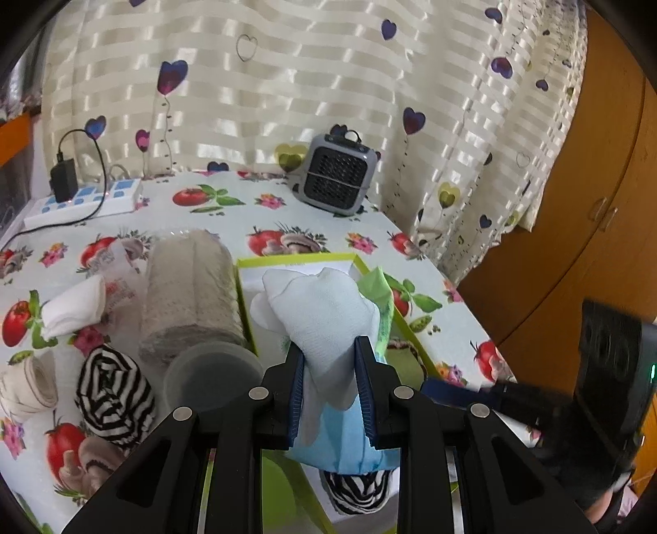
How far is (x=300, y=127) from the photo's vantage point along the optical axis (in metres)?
0.448

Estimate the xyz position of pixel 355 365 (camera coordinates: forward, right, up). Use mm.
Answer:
(111, 13, -40)

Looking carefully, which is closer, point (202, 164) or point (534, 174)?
point (202, 164)

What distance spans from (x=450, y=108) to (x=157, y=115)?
57.5 centimetres

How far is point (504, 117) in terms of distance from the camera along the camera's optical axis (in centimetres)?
45.9

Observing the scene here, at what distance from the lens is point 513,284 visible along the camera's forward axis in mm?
785

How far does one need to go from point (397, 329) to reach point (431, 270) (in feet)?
0.615

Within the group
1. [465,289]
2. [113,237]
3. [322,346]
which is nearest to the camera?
[322,346]

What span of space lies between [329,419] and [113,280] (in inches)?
8.77

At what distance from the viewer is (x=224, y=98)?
0.336 meters

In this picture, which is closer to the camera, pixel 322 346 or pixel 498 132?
pixel 322 346

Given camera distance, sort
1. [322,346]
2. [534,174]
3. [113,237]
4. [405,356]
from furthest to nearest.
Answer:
[534,174] > [113,237] > [405,356] > [322,346]

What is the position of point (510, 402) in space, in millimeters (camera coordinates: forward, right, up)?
(127, 128, -86)

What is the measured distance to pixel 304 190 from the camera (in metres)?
0.431

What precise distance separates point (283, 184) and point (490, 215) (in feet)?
2.264

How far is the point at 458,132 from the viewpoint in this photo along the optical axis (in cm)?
42.5

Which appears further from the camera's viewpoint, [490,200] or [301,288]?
[490,200]

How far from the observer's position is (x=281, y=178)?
512 mm

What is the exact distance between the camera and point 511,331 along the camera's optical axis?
802 millimetres

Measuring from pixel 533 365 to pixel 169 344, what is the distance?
111.9 cm

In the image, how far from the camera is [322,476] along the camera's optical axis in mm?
151

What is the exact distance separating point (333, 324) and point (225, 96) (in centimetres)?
44.5

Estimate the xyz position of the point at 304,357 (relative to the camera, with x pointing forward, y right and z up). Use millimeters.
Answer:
(107, -10, -35)
